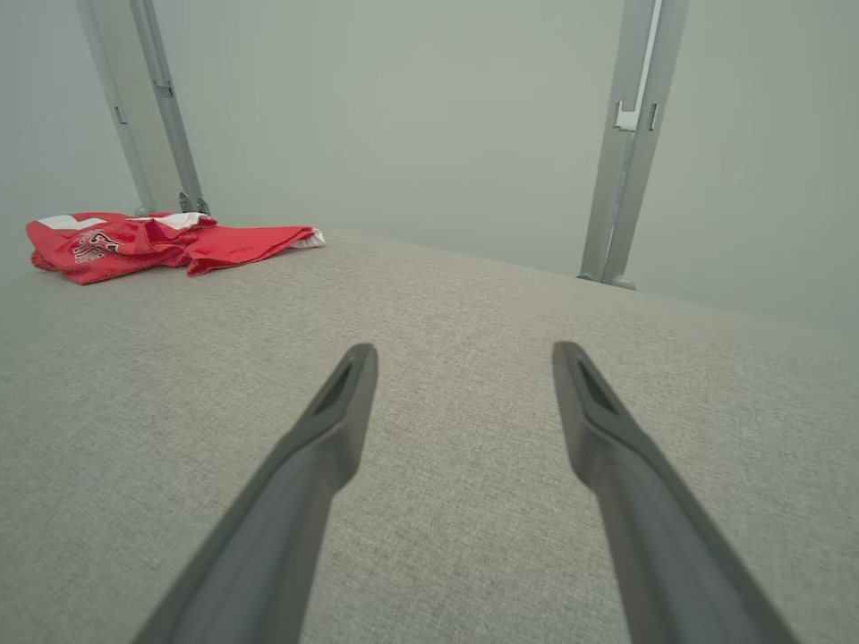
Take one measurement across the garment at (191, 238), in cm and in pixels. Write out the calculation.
Physical size ≈ 29.4 cm
Edges: (33, 252), (313, 229)
Apparent size = √((313 − 33)² + (252 − 229)²) = 281 px
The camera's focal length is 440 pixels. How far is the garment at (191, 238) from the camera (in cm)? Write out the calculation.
Distance = focal length × physical size / apparent size = 440 × 29.4 / 281 = 46.0 cm
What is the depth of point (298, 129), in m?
0.891
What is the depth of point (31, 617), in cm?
18.4
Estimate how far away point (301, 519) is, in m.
0.070
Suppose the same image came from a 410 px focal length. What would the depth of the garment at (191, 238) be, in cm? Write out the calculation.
Distance = focal length × physical size / apparent size = 410 × 29.4 / 281 = 42.9 cm
